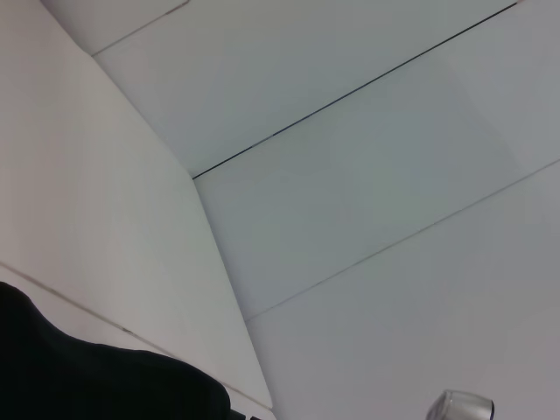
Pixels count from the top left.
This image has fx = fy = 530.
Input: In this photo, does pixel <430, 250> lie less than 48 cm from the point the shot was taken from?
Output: no
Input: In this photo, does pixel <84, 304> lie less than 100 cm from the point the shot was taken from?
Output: yes
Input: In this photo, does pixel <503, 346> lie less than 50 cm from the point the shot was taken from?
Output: no
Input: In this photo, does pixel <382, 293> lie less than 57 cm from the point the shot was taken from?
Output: no
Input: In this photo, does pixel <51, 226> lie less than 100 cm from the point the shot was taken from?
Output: yes
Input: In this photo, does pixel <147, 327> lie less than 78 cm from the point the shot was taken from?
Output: yes
